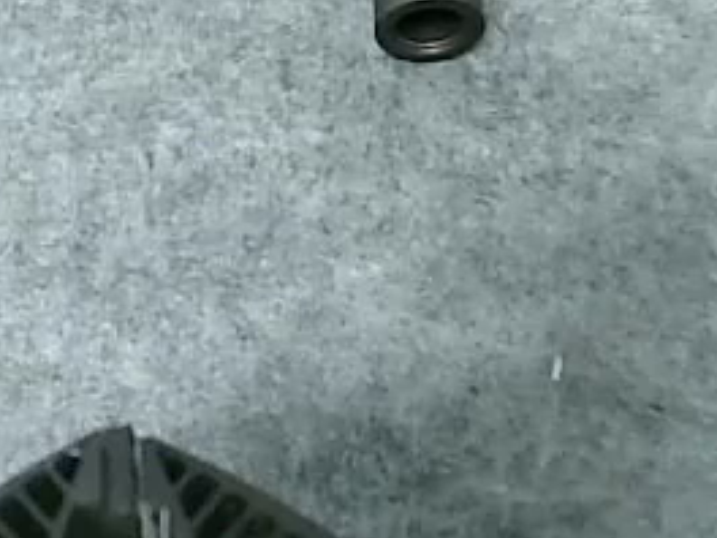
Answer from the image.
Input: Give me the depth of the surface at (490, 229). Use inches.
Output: About 7.8 inches.
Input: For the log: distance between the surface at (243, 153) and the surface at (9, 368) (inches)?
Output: They're about 2.1 inches apart.
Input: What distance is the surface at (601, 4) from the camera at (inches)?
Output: About 8.6 inches.
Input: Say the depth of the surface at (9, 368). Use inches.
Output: 7.3 inches, roughly.
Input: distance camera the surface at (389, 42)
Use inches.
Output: It's 8.2 inches away.
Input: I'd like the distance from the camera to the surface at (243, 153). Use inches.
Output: The camera is 8.0 inches from the surface at (243, 153).
